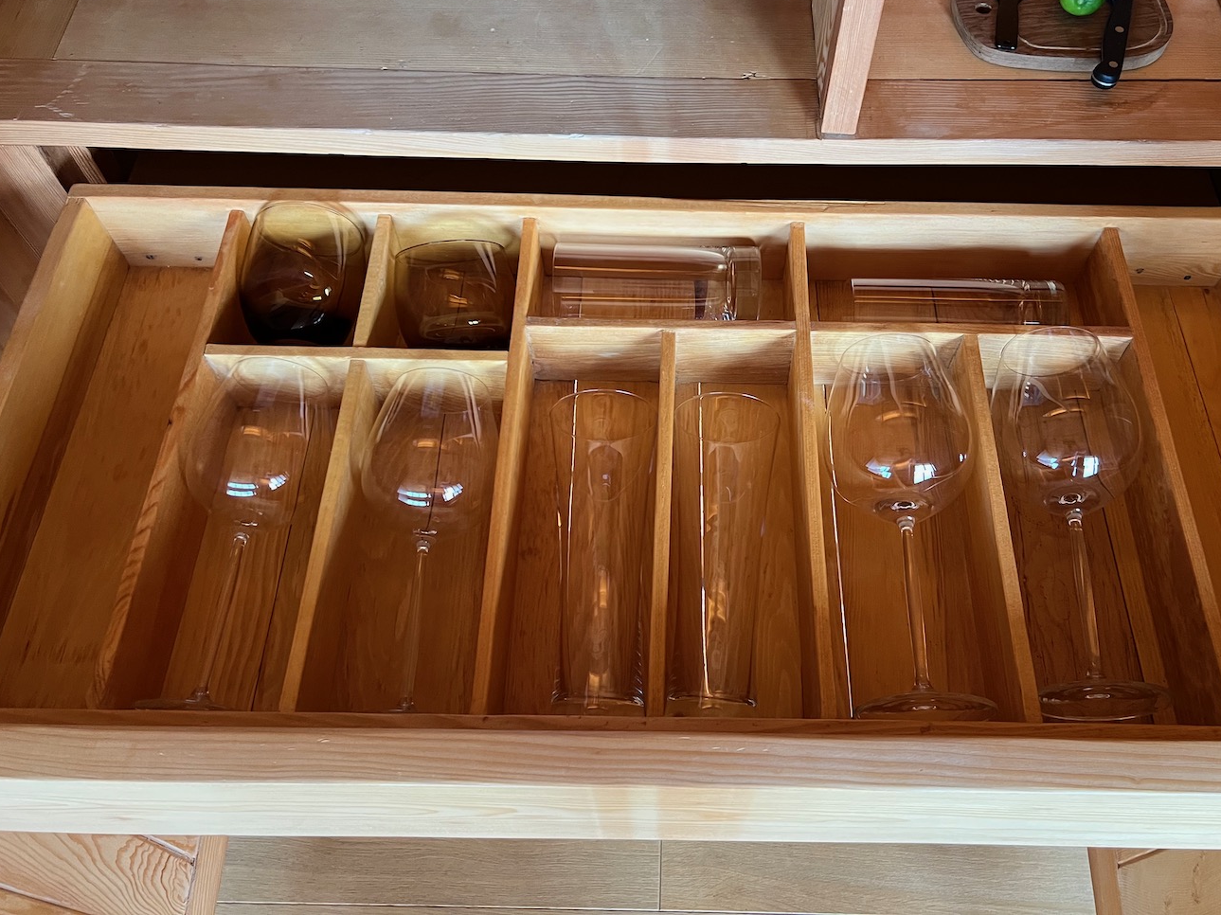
camera-to-oval cutting board seen at (1049, 17) distance (cm) ... 93
camera-to-wine glass stem seen at (915, 602) distance (cm) ... 82
camera-to-point at (898, 493) distance (cm) ... 83
